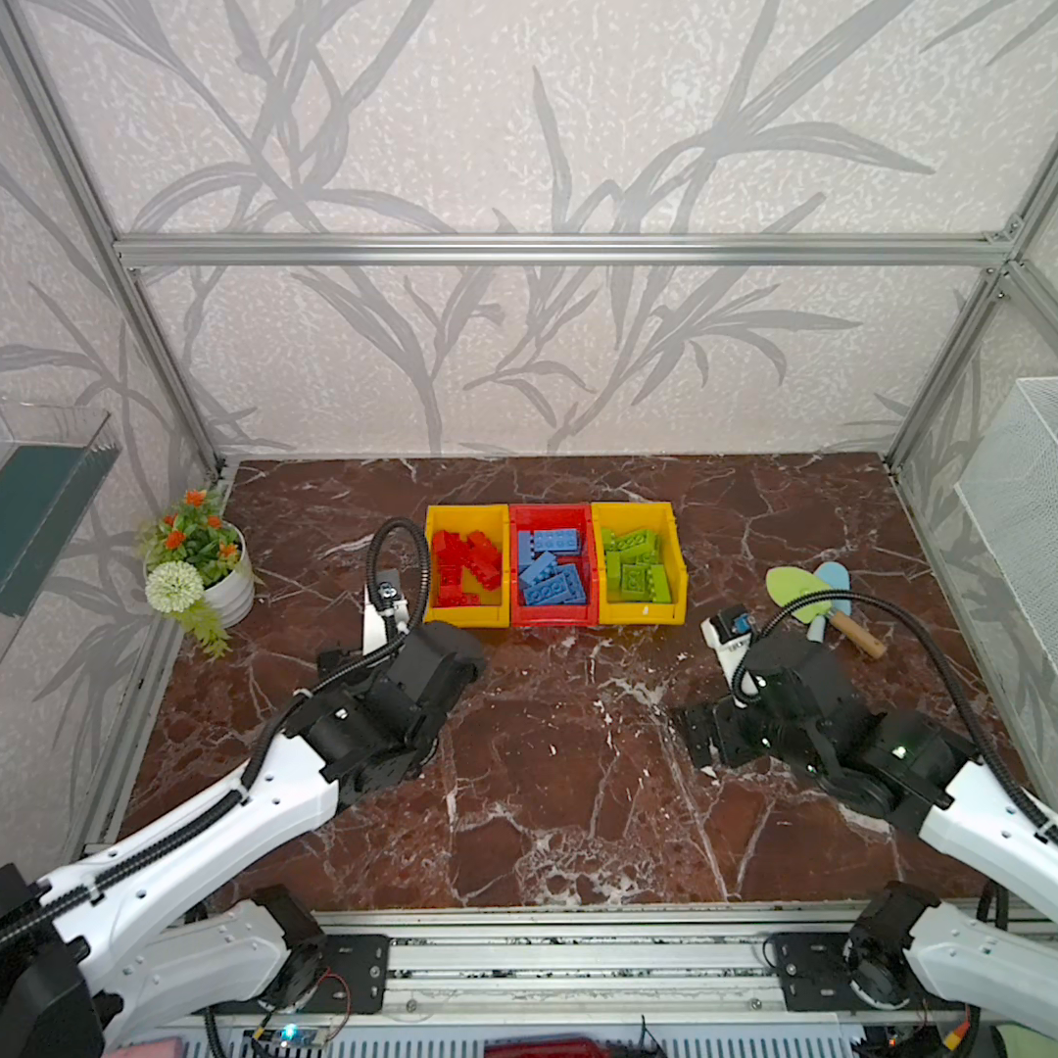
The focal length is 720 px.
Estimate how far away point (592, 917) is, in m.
0.81
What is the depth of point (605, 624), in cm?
102.0
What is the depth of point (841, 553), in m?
1.11
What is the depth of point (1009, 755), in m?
0.91
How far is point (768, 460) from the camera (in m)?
1.24
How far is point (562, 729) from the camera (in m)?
0.93
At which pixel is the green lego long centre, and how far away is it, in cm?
(627, 579), 104.4 cm
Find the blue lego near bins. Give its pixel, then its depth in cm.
(544, 540), 107.8 cm
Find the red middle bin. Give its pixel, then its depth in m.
(527, 518), 1.112 m
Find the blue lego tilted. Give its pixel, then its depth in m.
(548, 581), 1.036 m
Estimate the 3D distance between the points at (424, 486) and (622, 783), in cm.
57.2
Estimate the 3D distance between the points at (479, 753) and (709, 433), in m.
0.67
